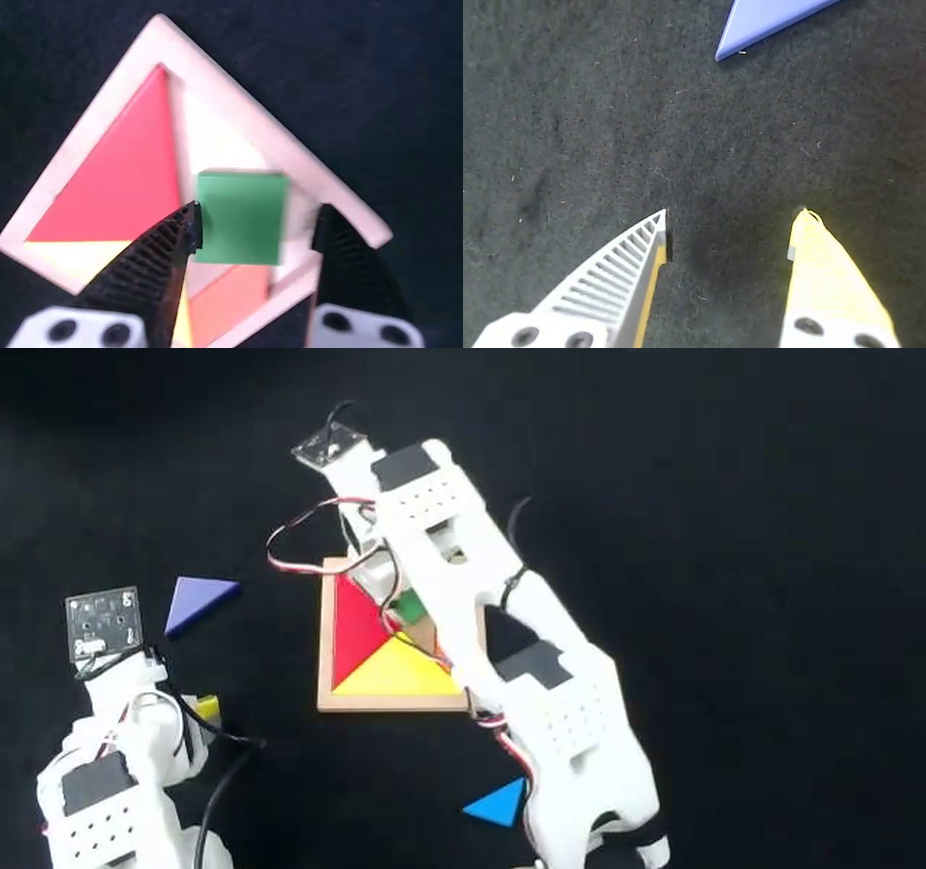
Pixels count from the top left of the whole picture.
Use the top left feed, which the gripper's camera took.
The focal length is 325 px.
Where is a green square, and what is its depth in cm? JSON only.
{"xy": [241, 216], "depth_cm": 12.9}
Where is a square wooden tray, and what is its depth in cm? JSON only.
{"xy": [217, 81], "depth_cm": 11.3}
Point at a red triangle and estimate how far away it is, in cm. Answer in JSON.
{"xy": [117, 166], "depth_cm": 12.8}
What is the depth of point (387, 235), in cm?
13.6
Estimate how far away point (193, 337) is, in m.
0.167
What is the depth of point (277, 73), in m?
0.119
